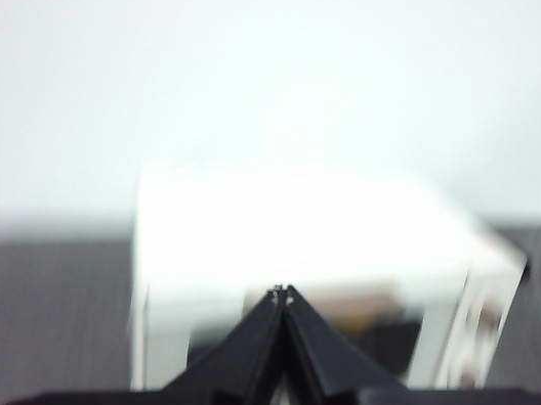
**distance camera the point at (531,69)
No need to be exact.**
89 cm

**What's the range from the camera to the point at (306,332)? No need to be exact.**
10 cm

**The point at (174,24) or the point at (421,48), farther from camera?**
The point at (421,48)

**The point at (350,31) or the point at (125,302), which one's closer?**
The point at (125,302)

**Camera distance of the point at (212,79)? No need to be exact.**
76 cm

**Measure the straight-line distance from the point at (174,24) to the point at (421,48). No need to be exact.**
43 cm

